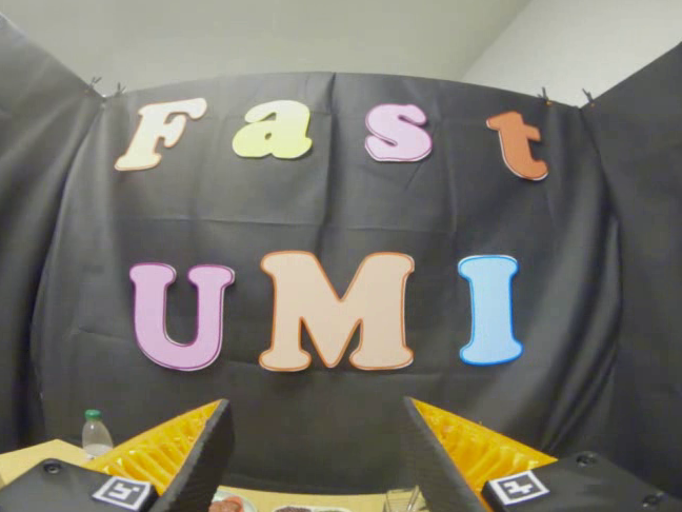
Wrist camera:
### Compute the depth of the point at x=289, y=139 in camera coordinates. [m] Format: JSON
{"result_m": 0.836}

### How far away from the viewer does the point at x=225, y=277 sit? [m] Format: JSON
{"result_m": 0.742}

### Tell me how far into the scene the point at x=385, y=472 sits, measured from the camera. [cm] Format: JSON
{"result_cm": 64.0}

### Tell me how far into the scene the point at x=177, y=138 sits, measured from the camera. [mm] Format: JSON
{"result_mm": 837}

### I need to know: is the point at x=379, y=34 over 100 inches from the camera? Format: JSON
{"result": false}

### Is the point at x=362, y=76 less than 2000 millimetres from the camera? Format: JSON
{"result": true}

